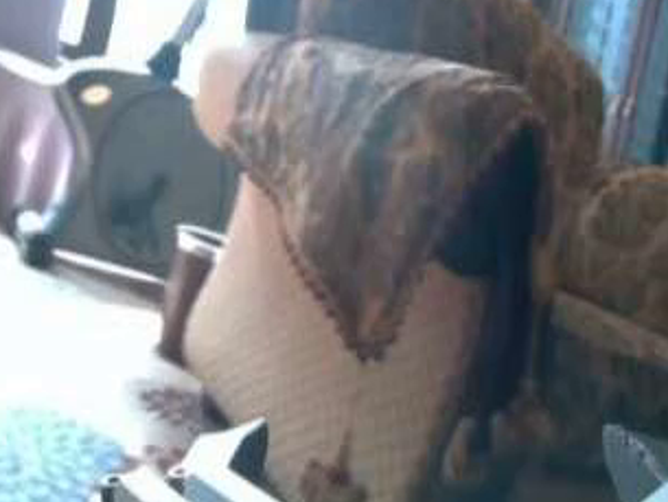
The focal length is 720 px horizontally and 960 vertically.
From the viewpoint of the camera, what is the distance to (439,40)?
1.56 meters

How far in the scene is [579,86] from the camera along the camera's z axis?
191.8 centimetres

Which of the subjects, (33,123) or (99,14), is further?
(99,14)

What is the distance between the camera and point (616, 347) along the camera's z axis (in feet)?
3.67

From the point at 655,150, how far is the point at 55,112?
2368mm

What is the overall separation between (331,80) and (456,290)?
31.8 cm

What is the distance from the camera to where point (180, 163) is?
8.414 ft

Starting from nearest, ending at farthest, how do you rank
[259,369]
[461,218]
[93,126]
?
[461,218] → [259,369] → [93,126]

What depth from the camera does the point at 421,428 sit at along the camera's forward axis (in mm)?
1031

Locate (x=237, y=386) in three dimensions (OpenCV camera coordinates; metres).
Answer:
(-0.188, 0.202, 1.462)

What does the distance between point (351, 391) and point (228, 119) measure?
56.5 centimetres

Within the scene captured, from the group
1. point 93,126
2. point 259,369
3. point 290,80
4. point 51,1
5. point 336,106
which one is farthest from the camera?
point 51,1

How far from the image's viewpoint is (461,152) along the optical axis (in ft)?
2.93

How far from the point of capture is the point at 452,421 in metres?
1.02

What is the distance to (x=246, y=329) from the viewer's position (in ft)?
4.90

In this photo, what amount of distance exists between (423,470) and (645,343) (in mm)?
458

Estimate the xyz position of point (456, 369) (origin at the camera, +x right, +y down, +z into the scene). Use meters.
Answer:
(0.179, 0.127, 1.022)

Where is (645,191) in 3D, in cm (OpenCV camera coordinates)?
(72.9, -10.4, 160.1)

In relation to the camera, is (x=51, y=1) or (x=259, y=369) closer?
(x=259, y=369)

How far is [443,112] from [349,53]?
0.28m

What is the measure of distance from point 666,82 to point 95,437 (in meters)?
2.55

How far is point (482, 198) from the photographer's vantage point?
98.0 centimetres

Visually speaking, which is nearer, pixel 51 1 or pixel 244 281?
pixel 244 281
